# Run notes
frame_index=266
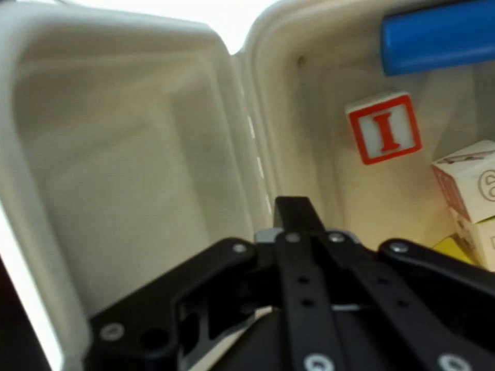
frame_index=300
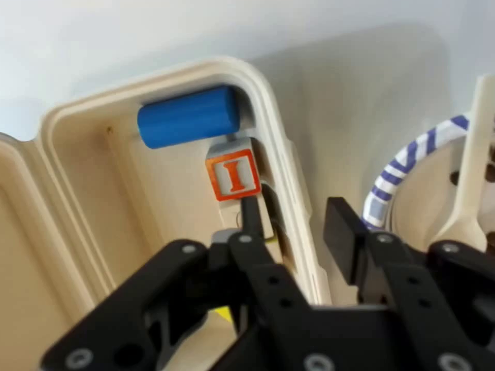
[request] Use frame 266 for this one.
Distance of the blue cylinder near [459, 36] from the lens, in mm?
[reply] 208
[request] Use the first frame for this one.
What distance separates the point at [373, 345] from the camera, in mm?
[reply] 86
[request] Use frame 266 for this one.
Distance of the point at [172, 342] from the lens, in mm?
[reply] 87
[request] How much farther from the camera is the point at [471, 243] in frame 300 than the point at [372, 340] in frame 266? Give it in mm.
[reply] 164
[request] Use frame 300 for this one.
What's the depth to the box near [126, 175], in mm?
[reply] 272
